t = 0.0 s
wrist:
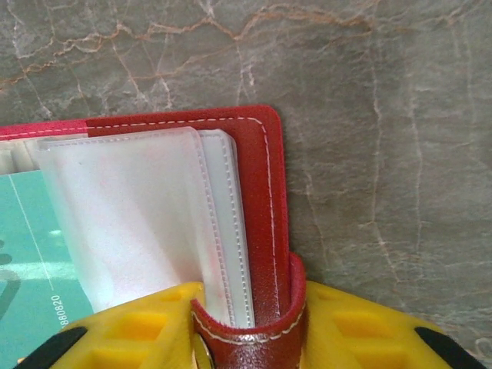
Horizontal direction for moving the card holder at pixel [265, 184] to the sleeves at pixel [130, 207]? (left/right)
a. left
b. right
a
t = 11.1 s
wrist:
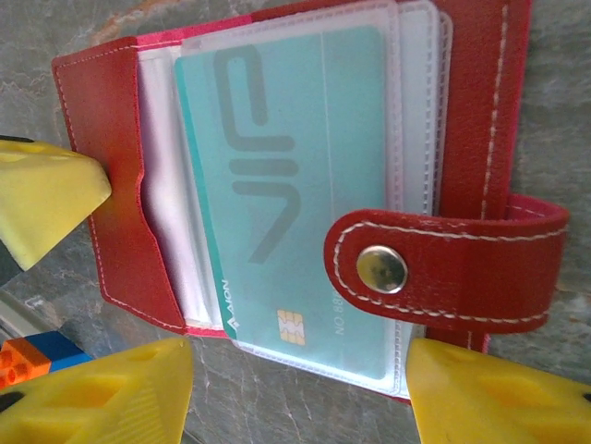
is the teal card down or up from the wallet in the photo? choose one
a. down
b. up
b
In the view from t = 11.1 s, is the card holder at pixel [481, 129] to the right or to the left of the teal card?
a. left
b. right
b
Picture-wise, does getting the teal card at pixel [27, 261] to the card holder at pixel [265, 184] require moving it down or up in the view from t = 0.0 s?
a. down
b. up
b
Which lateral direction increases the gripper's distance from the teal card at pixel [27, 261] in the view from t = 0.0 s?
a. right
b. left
a
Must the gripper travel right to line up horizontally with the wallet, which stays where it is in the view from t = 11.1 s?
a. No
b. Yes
b
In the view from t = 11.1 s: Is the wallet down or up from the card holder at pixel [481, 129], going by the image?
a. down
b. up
a
